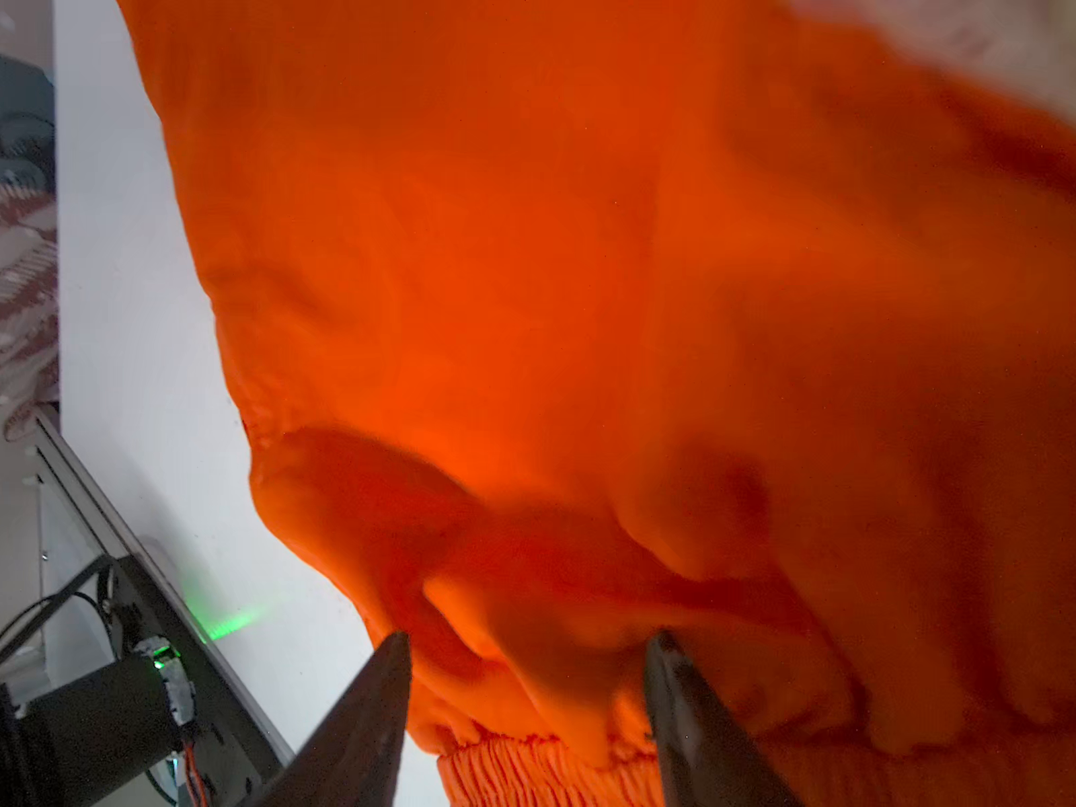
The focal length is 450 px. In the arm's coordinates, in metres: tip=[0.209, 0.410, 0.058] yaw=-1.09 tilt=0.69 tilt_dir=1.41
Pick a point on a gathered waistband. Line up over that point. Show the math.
Gathered waistband: at (515, 765)
Going straight down, the gripper lands at: (585, 593)
Gap right in the image ~ -0.014 m
Gap up in the image ~ -0.041 m
Image right, in the arm's axes = (cos(yaw), sin(yaw)) = (cos(-1.09), sin(-1.09)) = (0.462, -0.887)
Image up, in the arm's axes = (-sin(yaw), cos(yaw)) = (0.887, 0.462)
Move = gap right * image right + gap up * image up = -0.014 * (0.462, -0.887) + (-0.041) * (0.887, 0.462) = (-0.043, -0.007) m
Goal = tip + move = (0.209, 0.410) + (-0.043, -0.007) = (0.166, 0.403) m
Distance to move = sqrt((-0.043)**2 + (-0.007)**2) = 0.044 m
Already lined up (within 0.02 m)? 0.044 >= 0.02, so no
